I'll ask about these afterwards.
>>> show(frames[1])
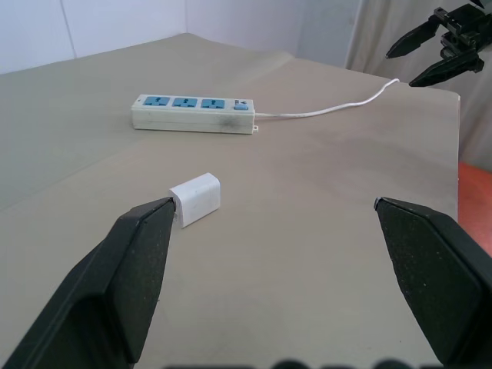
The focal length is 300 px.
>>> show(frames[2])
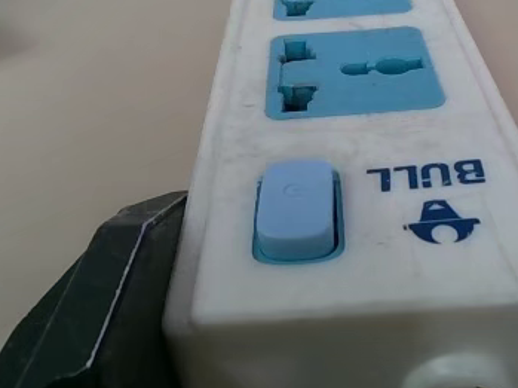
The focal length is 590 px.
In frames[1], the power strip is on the left.
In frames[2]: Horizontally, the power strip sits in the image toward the right.
